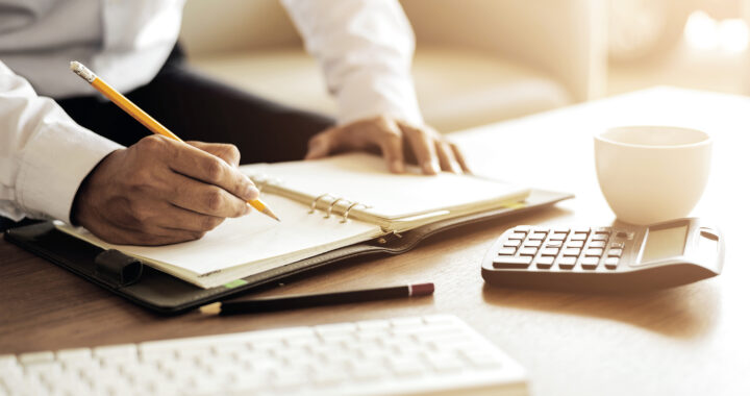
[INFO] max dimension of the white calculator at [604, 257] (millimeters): 147
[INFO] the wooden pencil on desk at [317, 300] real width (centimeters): 0.6
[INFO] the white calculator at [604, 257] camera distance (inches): 27.7
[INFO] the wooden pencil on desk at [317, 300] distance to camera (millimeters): 684
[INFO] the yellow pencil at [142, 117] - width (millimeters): 7
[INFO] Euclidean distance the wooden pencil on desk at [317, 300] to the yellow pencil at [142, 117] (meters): 0.189
